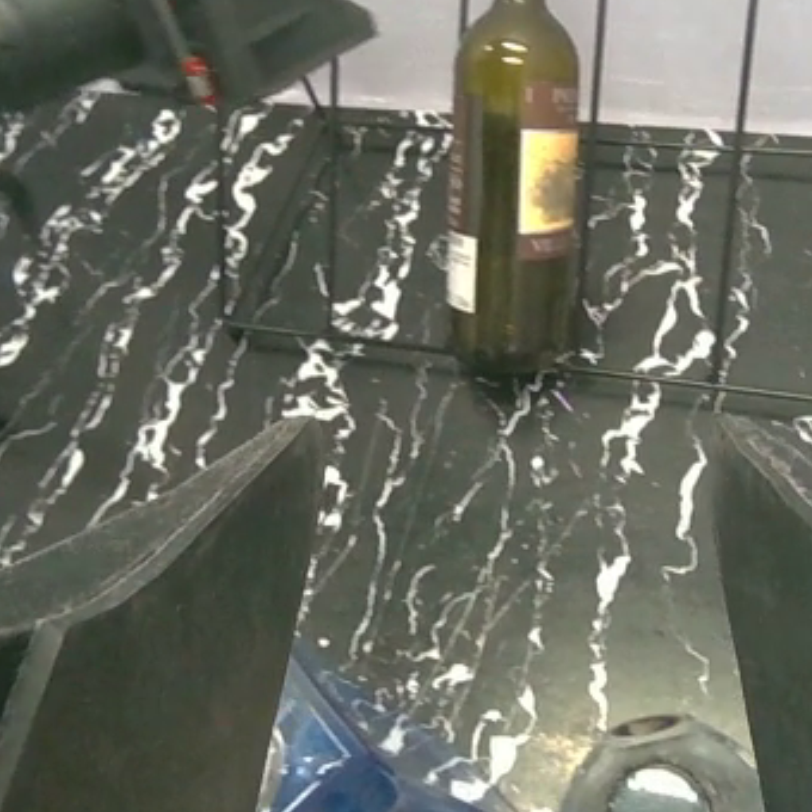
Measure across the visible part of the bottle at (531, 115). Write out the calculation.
True size: about 7.0 cm
Opposite edges: (454, 115), (576, 115)
Size in the image = 576 - 454 = 122 px
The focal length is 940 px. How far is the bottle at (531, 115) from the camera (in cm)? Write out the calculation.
Distance = focal length * true size / size in the image = 940 * 7.0 / 122 = 53.9 cm
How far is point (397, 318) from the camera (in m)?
0.65
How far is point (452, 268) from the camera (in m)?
0.56
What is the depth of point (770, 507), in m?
0.11
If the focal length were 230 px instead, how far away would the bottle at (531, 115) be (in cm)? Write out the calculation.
Distance = focal length * true size / size in the image = 230 * 7.0 / 122 = 13.2 cm
